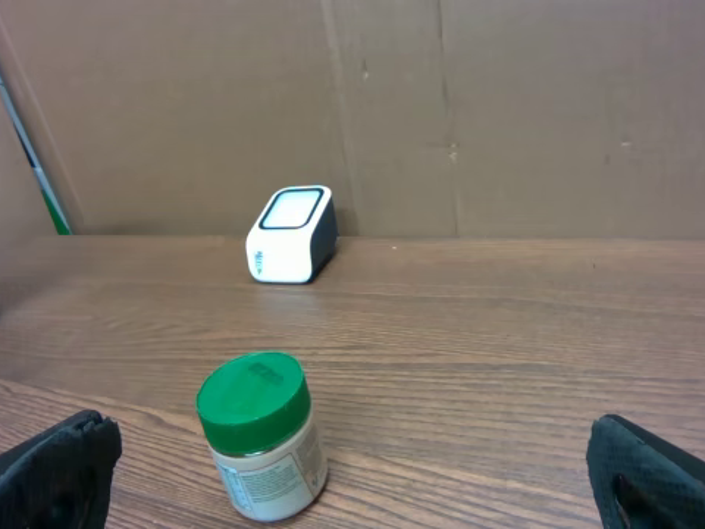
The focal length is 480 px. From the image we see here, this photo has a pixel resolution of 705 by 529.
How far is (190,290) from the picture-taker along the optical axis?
628mm

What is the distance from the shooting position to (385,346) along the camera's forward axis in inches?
17.51

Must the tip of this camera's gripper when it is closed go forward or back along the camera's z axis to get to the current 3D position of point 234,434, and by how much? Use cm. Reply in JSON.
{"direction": "forward", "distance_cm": 16.6}

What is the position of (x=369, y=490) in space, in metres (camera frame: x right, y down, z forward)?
(0.011, 0.145, 0.305)

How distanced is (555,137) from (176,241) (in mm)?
614

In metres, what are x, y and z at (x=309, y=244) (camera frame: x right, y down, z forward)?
(-0.051, -0.024, 0.569)

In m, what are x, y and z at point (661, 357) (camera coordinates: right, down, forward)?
(0.243, 0.073, 0.367)

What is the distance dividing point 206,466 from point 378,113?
456 millimetres

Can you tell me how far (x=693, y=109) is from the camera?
47.5cm

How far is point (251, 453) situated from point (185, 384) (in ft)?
0.662

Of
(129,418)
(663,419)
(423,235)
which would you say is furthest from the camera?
(423,235)

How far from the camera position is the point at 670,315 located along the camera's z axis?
0.412 metres

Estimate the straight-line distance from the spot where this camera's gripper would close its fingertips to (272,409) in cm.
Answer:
18.1

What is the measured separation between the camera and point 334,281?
582mm

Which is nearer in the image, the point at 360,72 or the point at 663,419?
the point at 663,419

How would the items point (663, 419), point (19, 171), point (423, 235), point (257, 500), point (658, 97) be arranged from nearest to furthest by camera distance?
point (257, 500)
point (663, 419)
point (658, 97)
point (423, 235)
point (19, 171)

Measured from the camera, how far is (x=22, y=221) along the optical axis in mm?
984

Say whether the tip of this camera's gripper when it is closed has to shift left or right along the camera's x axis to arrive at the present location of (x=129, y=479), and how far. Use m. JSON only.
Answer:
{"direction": "left", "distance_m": 0.163}

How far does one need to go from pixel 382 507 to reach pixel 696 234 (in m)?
0.473

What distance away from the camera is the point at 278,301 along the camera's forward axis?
1.827 ft

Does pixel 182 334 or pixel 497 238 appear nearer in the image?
pixel 182 334

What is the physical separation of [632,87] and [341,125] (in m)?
0.344

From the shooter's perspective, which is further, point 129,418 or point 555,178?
point 555,178

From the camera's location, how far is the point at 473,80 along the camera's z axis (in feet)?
1.801

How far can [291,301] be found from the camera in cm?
55.1

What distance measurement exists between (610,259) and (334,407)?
0.351 metres

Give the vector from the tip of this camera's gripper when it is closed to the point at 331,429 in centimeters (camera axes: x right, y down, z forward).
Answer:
(-1.7, 9.0, 26.3)
